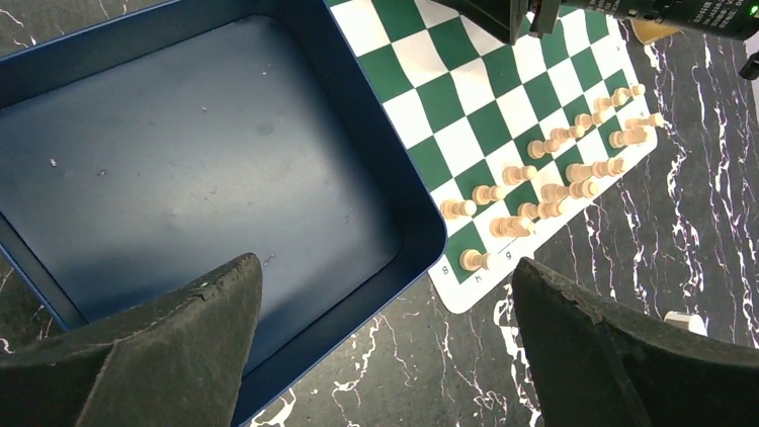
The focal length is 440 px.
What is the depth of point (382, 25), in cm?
31.7
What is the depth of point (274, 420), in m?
0.27
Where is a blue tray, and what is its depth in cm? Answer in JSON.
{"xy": [187, 145], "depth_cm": 24.9}
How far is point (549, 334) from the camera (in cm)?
11.3
